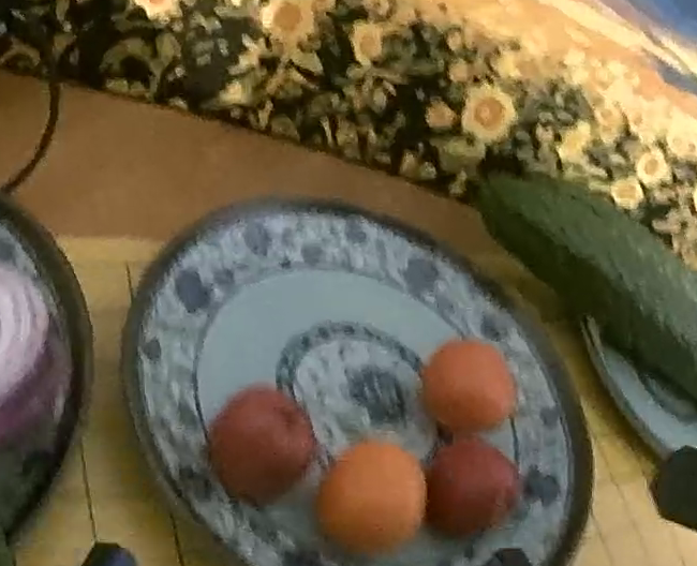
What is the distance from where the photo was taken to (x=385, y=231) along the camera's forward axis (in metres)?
0.283

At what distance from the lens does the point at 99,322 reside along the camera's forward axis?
0.701ft

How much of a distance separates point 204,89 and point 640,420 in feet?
0.867

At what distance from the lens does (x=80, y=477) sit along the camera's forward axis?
175 mm

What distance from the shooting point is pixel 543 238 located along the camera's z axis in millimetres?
282

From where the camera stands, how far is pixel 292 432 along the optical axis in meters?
0.175

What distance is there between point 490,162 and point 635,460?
0.173 metres

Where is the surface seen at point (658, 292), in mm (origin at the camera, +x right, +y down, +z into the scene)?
(146, 0, 284)

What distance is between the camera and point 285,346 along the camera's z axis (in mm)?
233

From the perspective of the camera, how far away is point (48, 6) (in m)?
0.279

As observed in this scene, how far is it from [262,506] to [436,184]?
22.8cm

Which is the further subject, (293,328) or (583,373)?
(583,373)

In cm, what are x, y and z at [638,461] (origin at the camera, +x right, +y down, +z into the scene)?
(13.9, 7.9, 28.0)

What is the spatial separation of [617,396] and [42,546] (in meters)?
0.246

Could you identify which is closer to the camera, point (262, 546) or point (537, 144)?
point (262, 546)

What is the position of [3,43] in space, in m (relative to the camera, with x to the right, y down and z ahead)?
(-0.171, -0.130, 0.288)

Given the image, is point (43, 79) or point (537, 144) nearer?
point (43, 79)

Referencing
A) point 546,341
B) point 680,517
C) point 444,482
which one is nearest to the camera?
point 680,517

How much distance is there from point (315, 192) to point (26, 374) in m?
0.205

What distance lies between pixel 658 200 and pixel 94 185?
12.28 inches

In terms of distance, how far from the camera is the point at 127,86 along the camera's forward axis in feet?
1.029

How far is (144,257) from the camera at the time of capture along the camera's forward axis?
0.791ft

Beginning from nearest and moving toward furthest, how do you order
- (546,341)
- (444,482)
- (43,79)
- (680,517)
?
(680,517) < (444,482) < (546,341) < (43,79)
